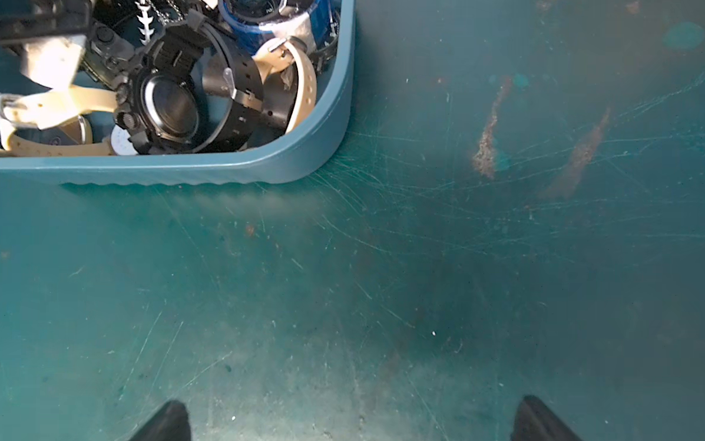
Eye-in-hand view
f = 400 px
> please estimate depth for the dark green table mat at column 634, row 266
Answer in a sentence.
The estimated depth of the dark green table mat at column 634, row 266 from the camera is 19.7 cm.
> What's the distance to the spot at column 394, row 223 from the camera position? Answer in a sentence.
Along the camera's viewing axis, the spot at column 394, row 223 is 21.8 cm out.
> distance from camera to the spot at column 494, row 252? Answer in a sentence.
The spot at column 494, row 252 sits 20.7 cm from the camera.
> Guess how far the spot at column 217, row 247 is from the lens. Answer in a sentence.
The scene depth at the spot at column 217, row 247 is 22.9 cm.
> What is the distance between the camera and the spot at column 369, row 30? Answer in a sentence.
Measured from the camera, the spot at column 369, row 30 is 24.7 cm away.
